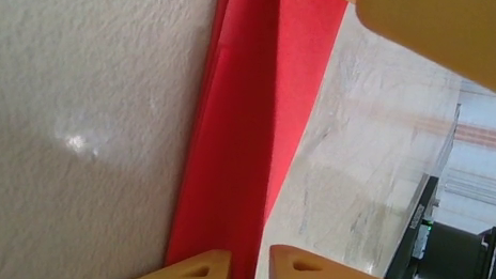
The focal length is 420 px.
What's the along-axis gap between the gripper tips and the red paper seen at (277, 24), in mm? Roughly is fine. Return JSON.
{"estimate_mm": 17}
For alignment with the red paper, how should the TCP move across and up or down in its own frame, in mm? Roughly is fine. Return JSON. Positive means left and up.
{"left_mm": -6, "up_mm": 50}
